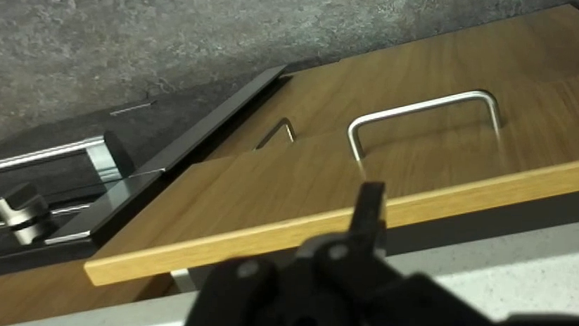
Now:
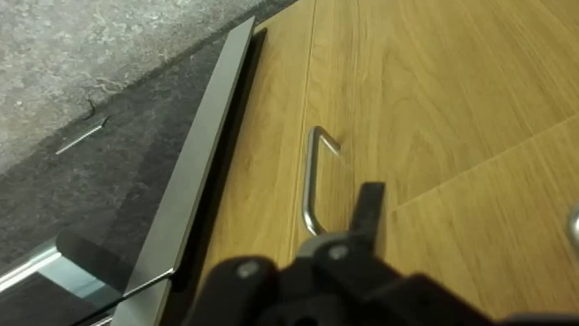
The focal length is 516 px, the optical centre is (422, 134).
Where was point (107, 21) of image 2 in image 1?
[186, 40]
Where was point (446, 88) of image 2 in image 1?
hidden
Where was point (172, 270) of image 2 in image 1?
[163, 169]
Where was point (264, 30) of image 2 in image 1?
[290, 76]
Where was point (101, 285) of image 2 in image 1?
[115, 171]
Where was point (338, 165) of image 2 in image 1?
[288, 147]
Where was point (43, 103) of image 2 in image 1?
[114, 83]
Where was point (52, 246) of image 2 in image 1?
[100, 135]
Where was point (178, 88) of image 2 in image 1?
[214, 95]
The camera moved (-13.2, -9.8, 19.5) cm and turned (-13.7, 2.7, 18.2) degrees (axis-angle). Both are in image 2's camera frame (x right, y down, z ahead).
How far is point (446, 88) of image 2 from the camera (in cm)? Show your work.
Match in image 1: hidden, so can't triangulate
Depth by eye: about 40.0 cm
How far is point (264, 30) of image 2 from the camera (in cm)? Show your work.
Match in image 1: (290, 76)
Lens distortion: small
Without the rotation = (290, 76) rotated by (13.7, -2.7, -18.2) degrees = (225, -2)
Parallax in x = 225 - 264 = -39 px
Pixels from centre = 225 - 422 = -197 px
Depth = (focal length * move right - pixels from centre * move ahead) / parallax = (516 * (-13.2) - (-197) * 19.5) / (-39) = (-6811.2 - (-3841.5)) / (-39) = -2969.7 / (-39) = 76.1 cm
